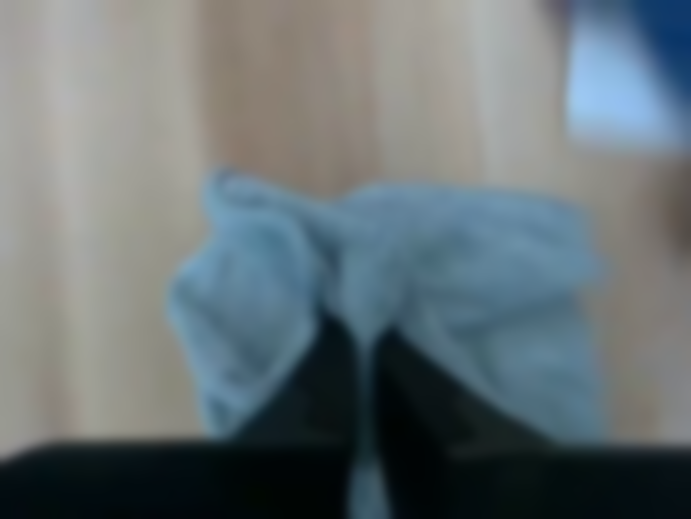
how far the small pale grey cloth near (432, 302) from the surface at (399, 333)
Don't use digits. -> two centimetres
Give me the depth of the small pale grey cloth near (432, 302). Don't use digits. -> twelve centimetres
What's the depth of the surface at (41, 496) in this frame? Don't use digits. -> three centimetres
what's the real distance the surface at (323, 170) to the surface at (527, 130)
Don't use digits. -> six centimetres
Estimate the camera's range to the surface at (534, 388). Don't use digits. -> thirteen centimetres
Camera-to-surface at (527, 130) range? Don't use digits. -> fourteen centimetres
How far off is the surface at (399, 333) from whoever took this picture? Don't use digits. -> ten centimetres
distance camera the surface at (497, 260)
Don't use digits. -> thirteen centimetres
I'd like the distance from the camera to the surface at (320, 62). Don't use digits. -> thirteen centimetres
